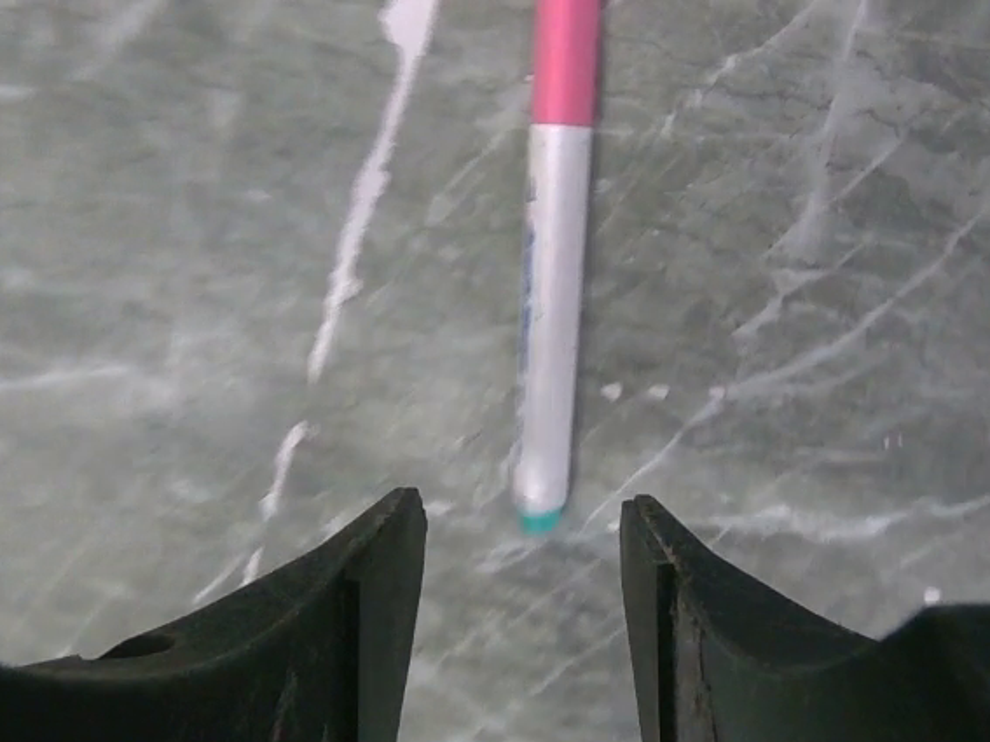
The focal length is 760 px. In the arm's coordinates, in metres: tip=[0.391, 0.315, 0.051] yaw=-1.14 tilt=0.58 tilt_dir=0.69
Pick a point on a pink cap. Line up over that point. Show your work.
Pink cap: at (566, 42)
Going straight down, the gripper lands at: (548, 457)
Error right in the image: about 0.003 m
Error up in the image: about 0.088 m
Image right, in the arm's axes = (cos(yaw), sin(yaw)) = (cos(-1.14), sin(-1.14)) = (0.418, -0.909)
Image up, in the arm's axes = (-sin(yaw), cos(yaw)) = (0.909, 0.418)
Move = error right * image right + error up * image up = 0.003 * (0.418, -0.909) + 0.088 * (0.909, 0.418) = (0.081, 0.034) m
Target = tip + move = (0.391, 0.315) + (0.081, 0.034) = (0.472, 0.349) m
Distance to move = sqrt(0.081^2 + 0.034^2) = 0.088 m
Lined up before moving (within 0.02 m)? 0.088 >= 0.02, so no
